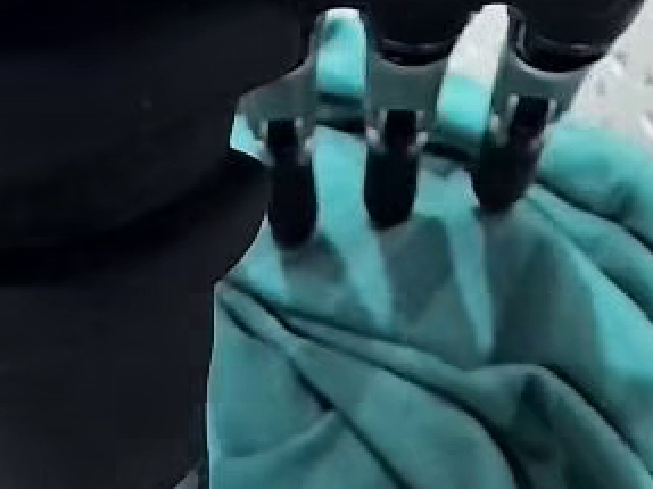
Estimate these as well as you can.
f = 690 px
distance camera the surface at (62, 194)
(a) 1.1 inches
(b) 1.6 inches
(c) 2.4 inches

c

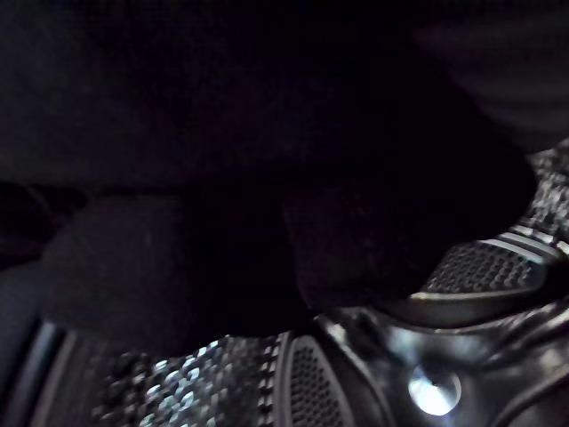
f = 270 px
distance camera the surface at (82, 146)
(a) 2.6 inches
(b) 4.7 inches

a

